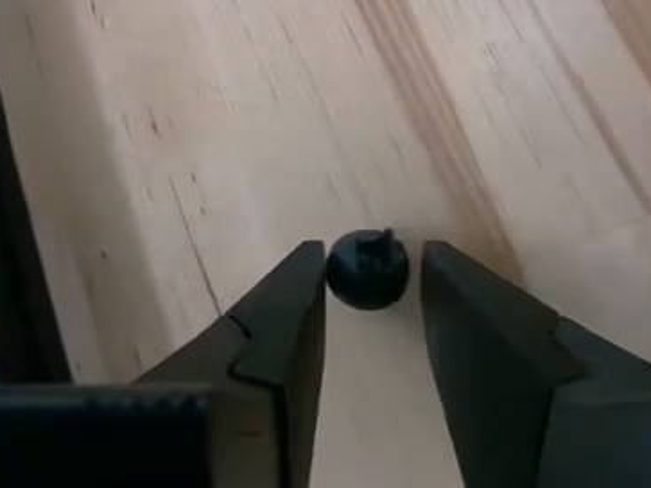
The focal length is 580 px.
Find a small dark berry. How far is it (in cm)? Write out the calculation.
Pixel: (366, 270)
Edges: (365, 230), (370, 308)
Span in the image = sqrt((370 - 365)**2 + (308 - 230)**2) = 78 px
Real span ~ 1.4 cm
Distance = focal length * real span / span in the image = 580 * 1.4 / 78 = 10.4 cm
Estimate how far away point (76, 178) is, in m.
0.130
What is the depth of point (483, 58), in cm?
11.4
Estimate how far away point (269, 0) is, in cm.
12.5
